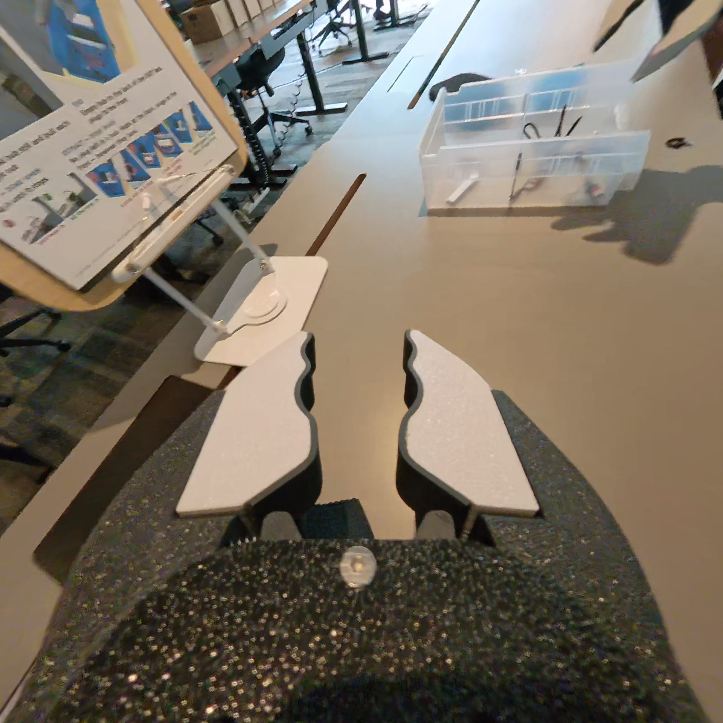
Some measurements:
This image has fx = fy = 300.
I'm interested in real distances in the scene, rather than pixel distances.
the point at (406,174) ↔ the point at (224,237) distance ... 74.4 inches
the point at (365,313) depth ... 17.4 inches
est. distance the point at (369,117) to the point at (376,19) ... 184.3 inches
proximity winner the point at (224,237) vs the point at (376,19) ... the point at (224,237)
lens-to-point at (369,117) distance ... 31.4 inches
farther item, the point at (81,279) vs the point at (591,489) ... the point at (81,279)
depth reading for the point at (406,174) ... 24.1 inches
